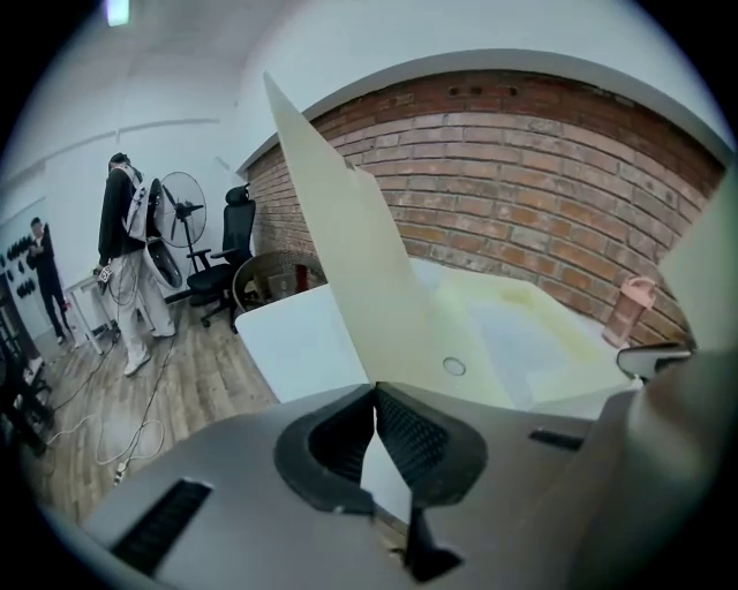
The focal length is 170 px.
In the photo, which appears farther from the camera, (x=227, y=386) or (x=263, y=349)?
(x=227, y=386)

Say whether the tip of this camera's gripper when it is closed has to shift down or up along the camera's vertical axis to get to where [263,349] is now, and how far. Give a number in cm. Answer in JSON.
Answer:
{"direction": "down", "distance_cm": 2.5}

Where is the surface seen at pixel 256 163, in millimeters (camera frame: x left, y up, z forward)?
(1181, 1365, 1336)

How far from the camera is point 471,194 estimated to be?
1.504 ft

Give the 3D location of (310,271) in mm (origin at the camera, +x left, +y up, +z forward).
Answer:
(439, 173, 1210)

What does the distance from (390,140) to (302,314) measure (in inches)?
28.34

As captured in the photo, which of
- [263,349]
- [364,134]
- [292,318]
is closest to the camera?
[263,349]

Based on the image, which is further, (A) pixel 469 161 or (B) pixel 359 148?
(B) pixel 359 148

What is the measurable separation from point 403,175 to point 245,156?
5.473 ft

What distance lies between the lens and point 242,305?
0.651 meters

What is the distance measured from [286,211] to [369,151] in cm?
86.9

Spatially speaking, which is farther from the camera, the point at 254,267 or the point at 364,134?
the point at 254,267

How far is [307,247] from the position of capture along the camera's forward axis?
114.3 cm

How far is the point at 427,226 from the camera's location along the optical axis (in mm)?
590

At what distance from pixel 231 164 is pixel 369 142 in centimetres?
206.0

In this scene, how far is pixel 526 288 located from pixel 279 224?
1.634m

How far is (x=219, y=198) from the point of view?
5.075 ft

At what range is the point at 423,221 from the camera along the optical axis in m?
0.592

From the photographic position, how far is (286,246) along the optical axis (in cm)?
134.7

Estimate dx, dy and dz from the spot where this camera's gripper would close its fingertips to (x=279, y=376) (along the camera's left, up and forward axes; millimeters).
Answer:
(121, -46, 78)

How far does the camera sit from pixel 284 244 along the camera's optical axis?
4.495 ft

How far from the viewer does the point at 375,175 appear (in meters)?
0.646

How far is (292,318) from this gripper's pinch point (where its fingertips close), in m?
0.229

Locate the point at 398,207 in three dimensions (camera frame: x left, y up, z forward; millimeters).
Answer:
(-106, 344, 636)

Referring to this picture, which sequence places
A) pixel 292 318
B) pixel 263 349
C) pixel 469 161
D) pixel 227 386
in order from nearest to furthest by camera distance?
1. pixel 263 349
2. pixel 292 318
3. pixel 469 161
4. pixel 227 386

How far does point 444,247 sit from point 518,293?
11.98 inches

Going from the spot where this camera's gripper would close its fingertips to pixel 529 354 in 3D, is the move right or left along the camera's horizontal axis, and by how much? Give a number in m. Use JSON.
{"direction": "right", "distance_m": 0.255}
